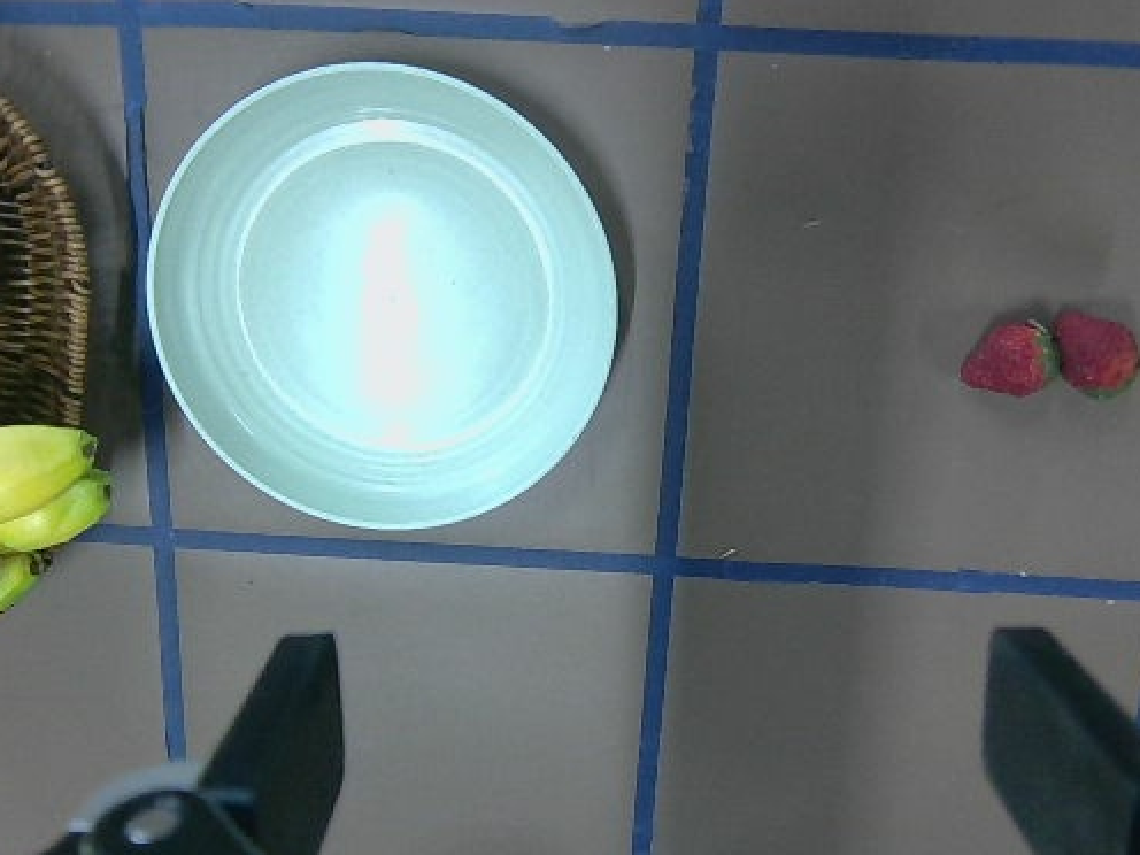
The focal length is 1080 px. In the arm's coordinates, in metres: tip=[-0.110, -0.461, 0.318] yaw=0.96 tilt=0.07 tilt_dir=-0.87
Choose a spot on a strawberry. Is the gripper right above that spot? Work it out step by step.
Strawberry: pixel (1012, 361)
Going straight down, the gripper lands at: (639, 282)
Gap right in the picture ~ 0.155 m
Gap up in the picture ~ -0.032 m
Picture right, in the arm's axes = (cos(yaw), sin(yaw)) = (cos(0.96), sin(0.96)) = (0.574, 0.819)
Picture up, in the arm's axes = (-sin(yaw), cos(yaw)) = (-0.819, 0.574)
Move = gap right * picture right + gap up * picture up = 0.155 * (0.574, 0.819) + (-0.032) * (-0.819, 0.574) = (0.115, 0.109) m
Target = tip + move = (-0.110, -0.461) + (0.115, 0.109) = (0.005, -0.352) m
Length of the move = sqrt(0.115**2 + 0.109**2) = 0.158 m
Lined up (within 0.02 m)? 0.158 >= 0.02, so no
